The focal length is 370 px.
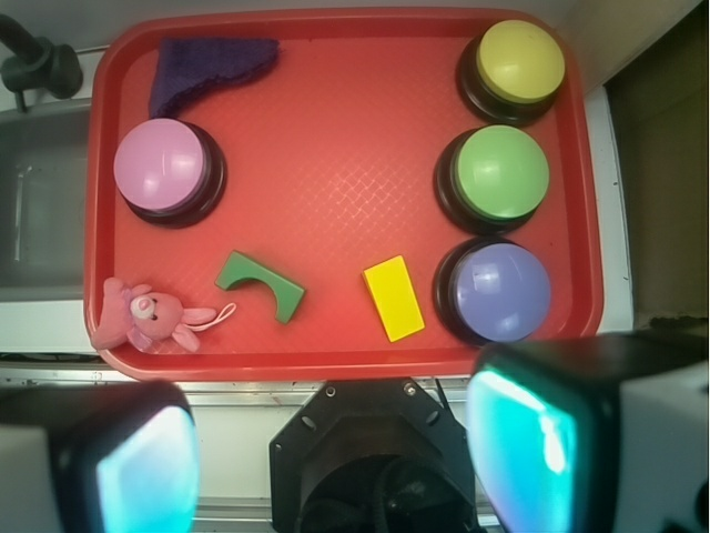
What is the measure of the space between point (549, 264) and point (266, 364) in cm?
22.3

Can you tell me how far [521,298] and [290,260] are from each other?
0.532ft

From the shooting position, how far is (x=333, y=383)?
0.834 ft

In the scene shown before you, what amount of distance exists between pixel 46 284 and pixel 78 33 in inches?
8.10

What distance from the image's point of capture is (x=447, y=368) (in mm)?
254

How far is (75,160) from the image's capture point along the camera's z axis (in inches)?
11.06

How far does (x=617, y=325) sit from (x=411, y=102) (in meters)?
0.24

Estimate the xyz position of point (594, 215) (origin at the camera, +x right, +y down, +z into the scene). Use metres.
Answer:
(0.193, -0.042, 0.264)

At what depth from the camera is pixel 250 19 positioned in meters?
0.27

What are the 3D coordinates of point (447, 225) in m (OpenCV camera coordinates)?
(0.082, -0.034, 0.270)

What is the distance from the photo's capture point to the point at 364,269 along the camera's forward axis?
268mm

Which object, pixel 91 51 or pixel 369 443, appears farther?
pixel 91 51

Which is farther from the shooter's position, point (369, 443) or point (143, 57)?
point (143, 57)

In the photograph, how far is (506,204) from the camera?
0.24m

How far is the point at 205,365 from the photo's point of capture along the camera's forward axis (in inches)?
10.00

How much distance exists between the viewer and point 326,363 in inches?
10.03

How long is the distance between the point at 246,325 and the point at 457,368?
153 millimetres

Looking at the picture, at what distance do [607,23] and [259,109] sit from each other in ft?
0.88

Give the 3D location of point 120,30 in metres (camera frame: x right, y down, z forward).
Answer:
(-0.176, -0.195, 0.275)

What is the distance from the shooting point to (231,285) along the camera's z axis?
0.24 meters
